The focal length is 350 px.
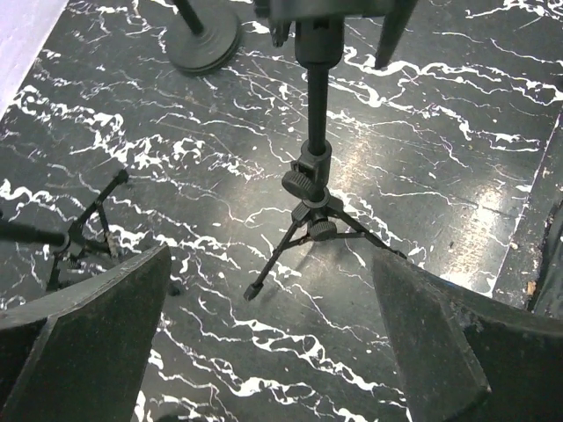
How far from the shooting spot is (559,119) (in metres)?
0.35

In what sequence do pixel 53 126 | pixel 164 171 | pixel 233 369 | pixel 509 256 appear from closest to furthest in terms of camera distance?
pixel 509 256 → pixel 233 369 → pixel 164 171 → pixel 53 126

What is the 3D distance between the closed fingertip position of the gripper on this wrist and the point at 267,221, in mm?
246

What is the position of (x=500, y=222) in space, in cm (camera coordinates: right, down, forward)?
(22.5, 0.9, 33.9)

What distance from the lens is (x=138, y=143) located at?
46.1cm

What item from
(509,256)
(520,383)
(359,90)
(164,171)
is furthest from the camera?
(164,171)

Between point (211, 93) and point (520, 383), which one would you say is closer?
point (520, 383)

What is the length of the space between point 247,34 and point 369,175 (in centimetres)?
25.4

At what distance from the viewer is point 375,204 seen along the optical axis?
37.1cm

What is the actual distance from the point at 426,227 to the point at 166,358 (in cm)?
31.9

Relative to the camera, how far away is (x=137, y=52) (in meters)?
0.50

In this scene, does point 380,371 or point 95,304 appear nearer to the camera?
point 95,304

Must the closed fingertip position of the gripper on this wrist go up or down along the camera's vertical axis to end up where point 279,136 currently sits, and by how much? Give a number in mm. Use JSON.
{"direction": "up", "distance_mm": 111}

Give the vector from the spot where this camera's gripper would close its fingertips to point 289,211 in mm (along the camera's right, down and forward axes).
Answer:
(19, -21, 242)

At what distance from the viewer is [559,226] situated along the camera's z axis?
33.1cm

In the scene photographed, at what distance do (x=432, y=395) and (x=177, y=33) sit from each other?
0.51 metres

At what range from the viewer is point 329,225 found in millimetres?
295

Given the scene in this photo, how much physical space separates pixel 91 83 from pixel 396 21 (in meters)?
0.51

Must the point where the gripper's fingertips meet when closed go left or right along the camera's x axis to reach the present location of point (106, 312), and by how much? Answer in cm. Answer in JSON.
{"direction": "left", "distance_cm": 4.4}

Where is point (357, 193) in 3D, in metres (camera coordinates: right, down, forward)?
(0.090, -0.022, 0.378)

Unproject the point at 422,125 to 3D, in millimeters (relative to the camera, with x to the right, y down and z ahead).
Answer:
(163, -97, 377)

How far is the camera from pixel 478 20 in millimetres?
387

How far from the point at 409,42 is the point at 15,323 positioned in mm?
453

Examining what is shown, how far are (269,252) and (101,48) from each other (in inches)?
16.10

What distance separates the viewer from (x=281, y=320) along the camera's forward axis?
1.209 feet

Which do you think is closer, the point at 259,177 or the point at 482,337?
the point at 482,337

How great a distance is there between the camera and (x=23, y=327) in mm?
63
